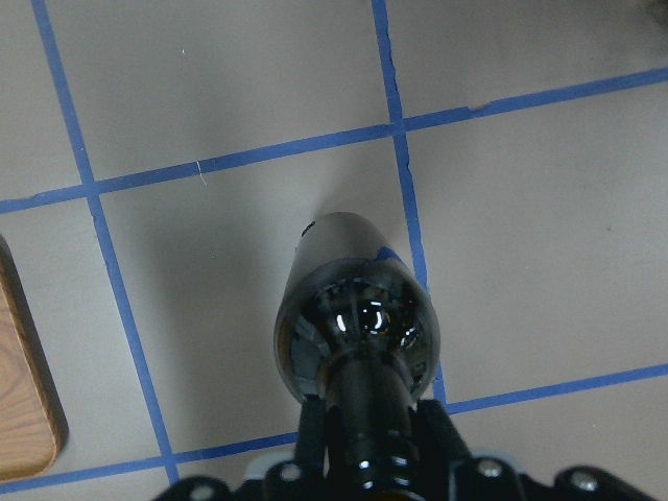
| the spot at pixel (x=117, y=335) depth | 15.6 inches |
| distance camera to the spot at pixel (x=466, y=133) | 14.4 inches |
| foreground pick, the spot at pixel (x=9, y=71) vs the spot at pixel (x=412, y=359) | The spot at pixel (x=412, y=359) |
